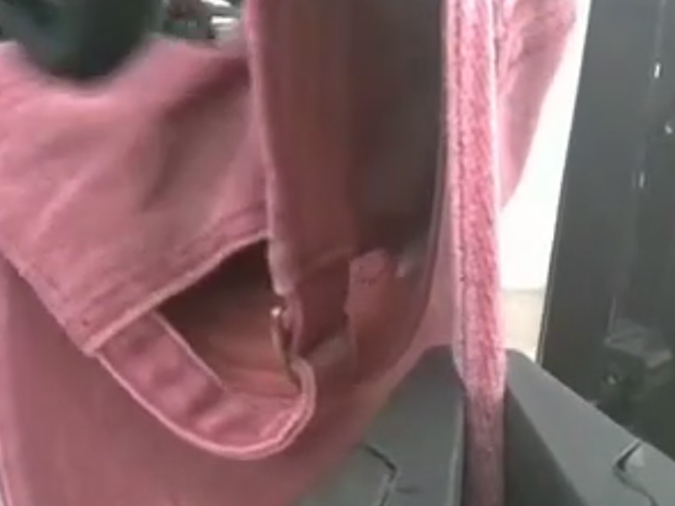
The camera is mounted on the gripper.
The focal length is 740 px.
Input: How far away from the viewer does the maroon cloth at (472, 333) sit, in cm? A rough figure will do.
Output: The z-distance from the camera to the maroon cloth at (472, 333) is 9 centimeters.
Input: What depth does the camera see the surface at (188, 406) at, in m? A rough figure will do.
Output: From the lens, the surface at (188, 406) is about 0.16 meters away.
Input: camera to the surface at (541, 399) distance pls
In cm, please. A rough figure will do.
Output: The z-distance from the camera to the surface at (541, 399) is 8 centimeters.
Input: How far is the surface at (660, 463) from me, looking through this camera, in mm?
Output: The depth of the surface at (660, 463) is 67 millimeters.
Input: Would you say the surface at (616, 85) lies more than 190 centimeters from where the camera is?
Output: Yep
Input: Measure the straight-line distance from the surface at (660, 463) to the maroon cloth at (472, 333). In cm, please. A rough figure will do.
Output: Measured in 3D, the distance from the surface at (660, 463) to the maroon cloth at (472, 333) is 3 centimeters.
